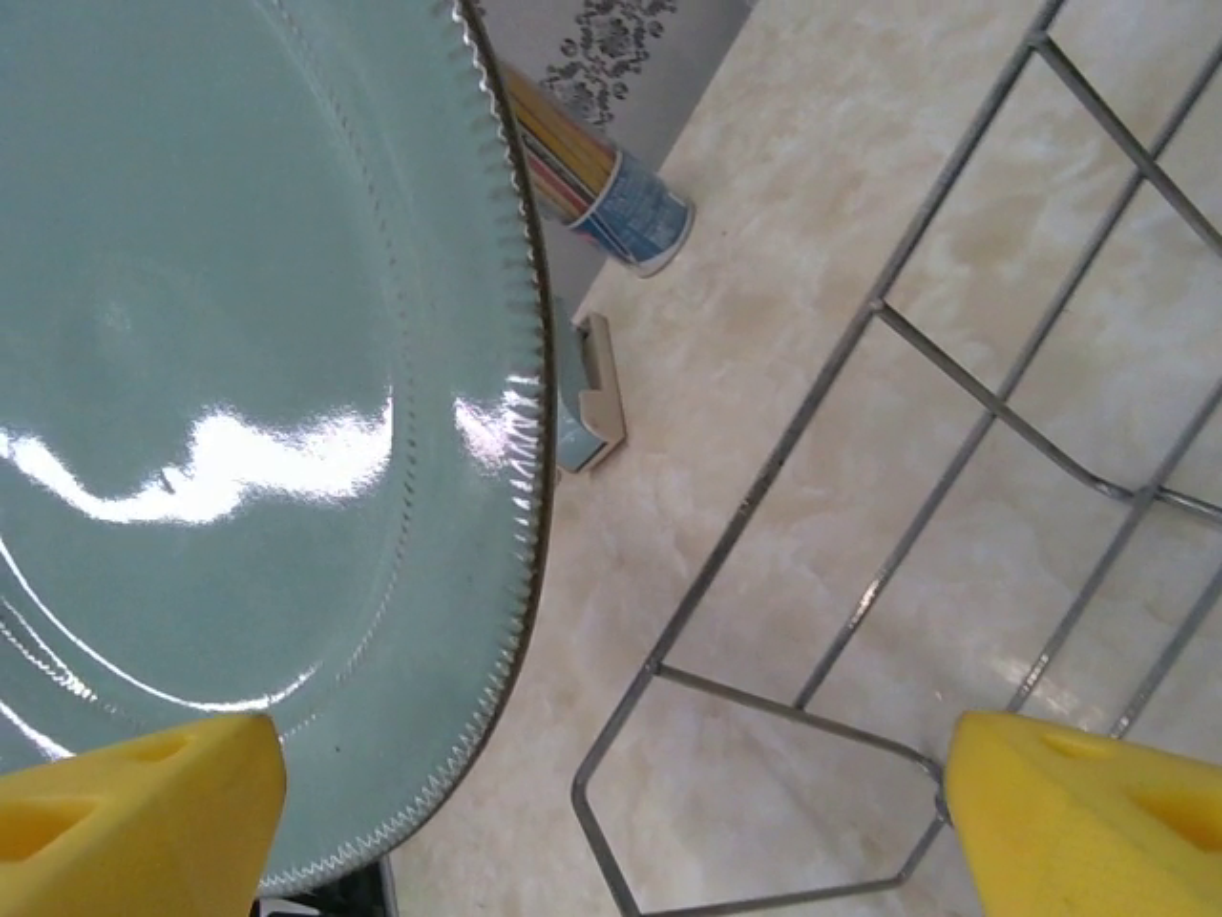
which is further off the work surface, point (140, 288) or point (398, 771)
point (140, 288)
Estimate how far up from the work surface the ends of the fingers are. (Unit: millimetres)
189
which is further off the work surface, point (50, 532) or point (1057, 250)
point (50, 532)
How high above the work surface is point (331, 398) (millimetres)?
227
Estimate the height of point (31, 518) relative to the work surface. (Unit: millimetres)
261
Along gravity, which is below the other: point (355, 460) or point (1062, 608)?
point (1062, 608)
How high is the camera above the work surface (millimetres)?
252
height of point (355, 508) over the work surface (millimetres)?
216
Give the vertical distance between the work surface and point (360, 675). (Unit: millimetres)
204
